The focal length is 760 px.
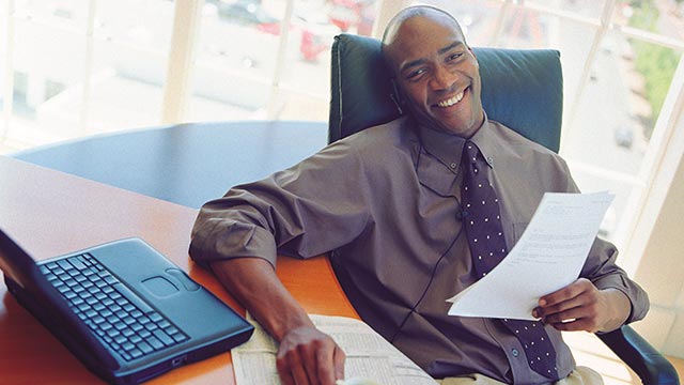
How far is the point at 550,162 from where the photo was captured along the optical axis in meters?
1.68

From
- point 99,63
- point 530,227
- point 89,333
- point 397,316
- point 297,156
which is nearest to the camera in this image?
point 89,333

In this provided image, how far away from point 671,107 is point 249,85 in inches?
60.3

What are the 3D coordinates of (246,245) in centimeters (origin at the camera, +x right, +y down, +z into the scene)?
(-15, 8, 118)

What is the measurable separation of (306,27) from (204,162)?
3.50 feet

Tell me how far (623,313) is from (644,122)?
54.5 inches

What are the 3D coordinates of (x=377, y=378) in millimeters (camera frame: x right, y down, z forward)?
(50, 260, 1059)

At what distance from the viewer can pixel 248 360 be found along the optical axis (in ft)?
3.34

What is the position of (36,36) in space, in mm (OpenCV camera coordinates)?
(-1255, -640, 3109)

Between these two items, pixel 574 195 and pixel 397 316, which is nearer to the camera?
pixel 574 195

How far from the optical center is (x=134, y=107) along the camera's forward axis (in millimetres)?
3172

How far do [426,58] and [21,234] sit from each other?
2.75 ft

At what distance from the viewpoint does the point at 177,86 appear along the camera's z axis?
2916 millimetres

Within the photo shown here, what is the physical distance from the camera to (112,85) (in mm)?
3154

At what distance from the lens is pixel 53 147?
1.65m

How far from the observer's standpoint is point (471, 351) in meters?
1.41

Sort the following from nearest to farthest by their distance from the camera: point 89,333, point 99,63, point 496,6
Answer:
point 89,333 < point 496,6 < point 99,63

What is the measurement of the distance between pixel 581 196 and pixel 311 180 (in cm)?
47

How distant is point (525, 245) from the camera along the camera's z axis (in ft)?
3.71

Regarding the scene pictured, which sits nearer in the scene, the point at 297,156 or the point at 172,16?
the point at 297,156

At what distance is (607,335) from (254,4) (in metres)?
1.81

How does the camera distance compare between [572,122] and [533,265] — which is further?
[572,122]

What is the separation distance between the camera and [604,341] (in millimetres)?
1566
